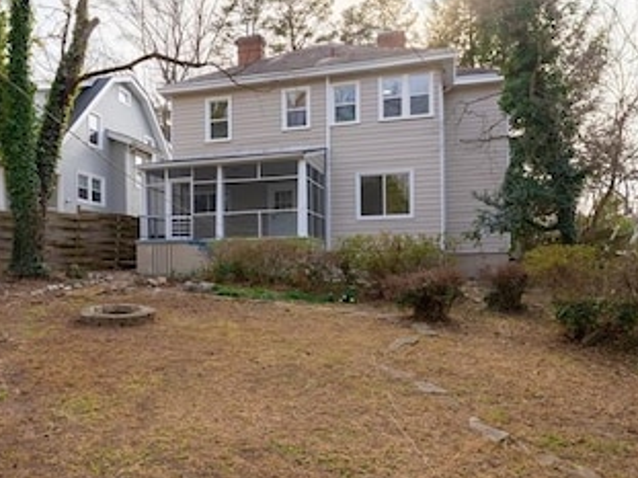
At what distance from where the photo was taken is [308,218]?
16073 mm

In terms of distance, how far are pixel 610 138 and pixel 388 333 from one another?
30.4ft

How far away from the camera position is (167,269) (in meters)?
15.2

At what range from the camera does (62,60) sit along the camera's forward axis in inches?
491

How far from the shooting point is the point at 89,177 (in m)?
20.7

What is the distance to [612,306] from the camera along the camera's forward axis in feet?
23.0

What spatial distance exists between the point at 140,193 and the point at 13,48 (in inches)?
451

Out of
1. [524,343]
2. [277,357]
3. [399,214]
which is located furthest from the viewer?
[399,214]

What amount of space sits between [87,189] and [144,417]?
60.3ft

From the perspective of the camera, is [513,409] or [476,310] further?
[476,310]

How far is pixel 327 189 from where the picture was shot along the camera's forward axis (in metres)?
17.1

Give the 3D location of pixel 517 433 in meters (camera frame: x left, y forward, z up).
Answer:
(-1.37, 4.03, -1.37)

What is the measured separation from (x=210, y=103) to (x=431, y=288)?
12165 millimetres

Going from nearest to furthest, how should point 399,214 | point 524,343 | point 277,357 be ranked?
point 277,357 < point 524,343 < point 399,214

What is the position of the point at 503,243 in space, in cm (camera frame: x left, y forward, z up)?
(-499, 1632, -17)

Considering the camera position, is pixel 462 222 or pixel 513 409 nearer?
pixel 513 409

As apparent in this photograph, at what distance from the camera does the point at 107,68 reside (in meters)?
13.8

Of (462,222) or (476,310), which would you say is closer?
(476,310)

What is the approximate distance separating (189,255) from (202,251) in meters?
0.41

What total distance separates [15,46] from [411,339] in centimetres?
1063

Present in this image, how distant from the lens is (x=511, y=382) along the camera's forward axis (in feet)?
17.6

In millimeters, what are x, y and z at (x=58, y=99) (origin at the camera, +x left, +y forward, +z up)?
(5934, 12605, 3138)

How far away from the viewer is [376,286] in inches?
420
